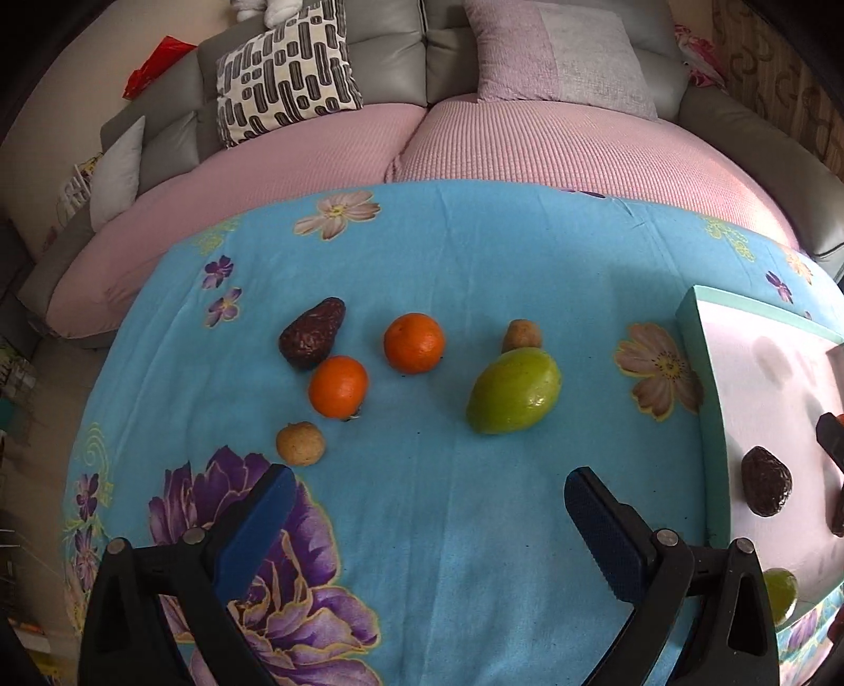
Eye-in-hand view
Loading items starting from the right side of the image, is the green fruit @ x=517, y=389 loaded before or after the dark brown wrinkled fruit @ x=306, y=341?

before

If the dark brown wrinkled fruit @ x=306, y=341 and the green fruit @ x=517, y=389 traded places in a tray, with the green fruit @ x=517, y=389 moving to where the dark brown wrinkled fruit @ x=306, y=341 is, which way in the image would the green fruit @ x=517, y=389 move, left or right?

left

